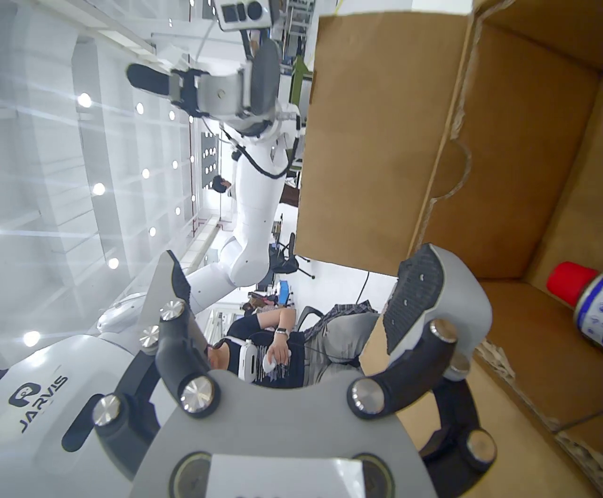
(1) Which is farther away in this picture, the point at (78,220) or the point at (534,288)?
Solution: point at (78,220)
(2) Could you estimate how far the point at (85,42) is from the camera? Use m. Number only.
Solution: 3.39
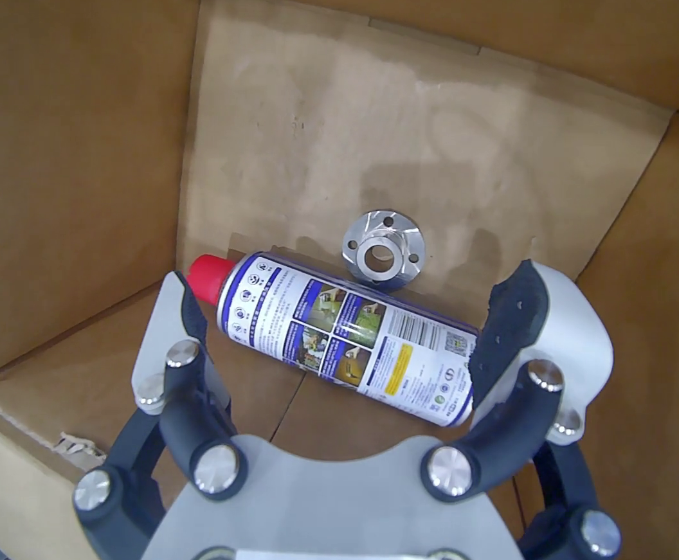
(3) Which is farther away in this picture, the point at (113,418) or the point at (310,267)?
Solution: point at (310,267)
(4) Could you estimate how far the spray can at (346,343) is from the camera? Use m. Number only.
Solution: 0.18
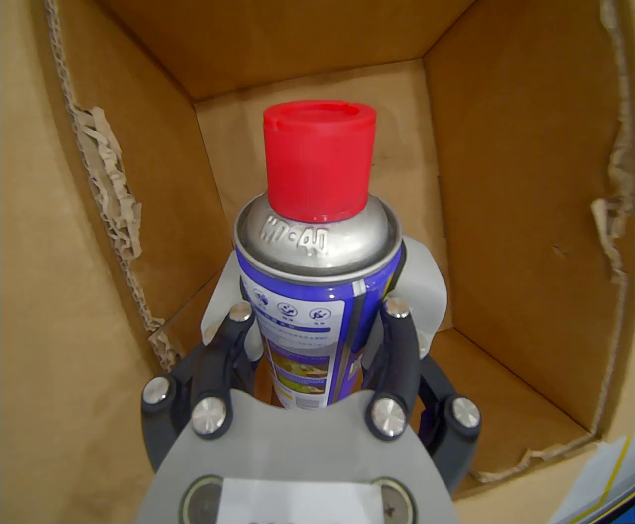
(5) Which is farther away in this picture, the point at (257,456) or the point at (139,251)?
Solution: point at (139,251)
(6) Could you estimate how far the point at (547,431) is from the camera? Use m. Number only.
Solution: 0.14
